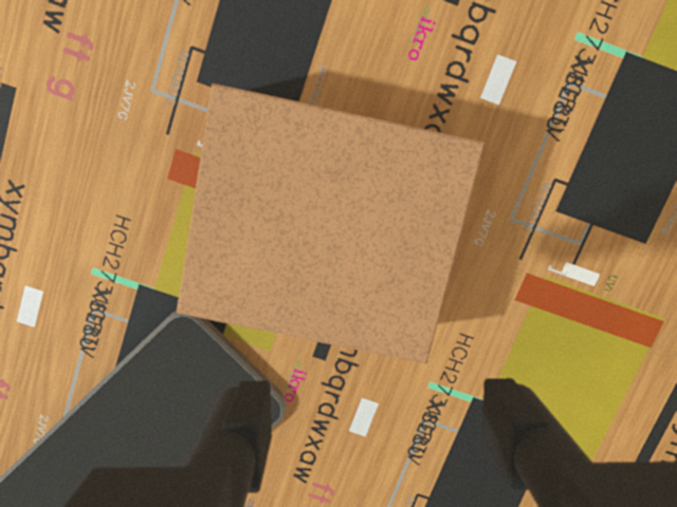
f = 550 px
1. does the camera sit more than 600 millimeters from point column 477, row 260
No.
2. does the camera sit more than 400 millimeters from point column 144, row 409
No.
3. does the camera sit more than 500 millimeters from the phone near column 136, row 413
No.
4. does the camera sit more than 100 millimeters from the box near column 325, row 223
Yes.
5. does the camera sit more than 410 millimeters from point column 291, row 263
No.
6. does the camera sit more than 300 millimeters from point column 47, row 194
No.
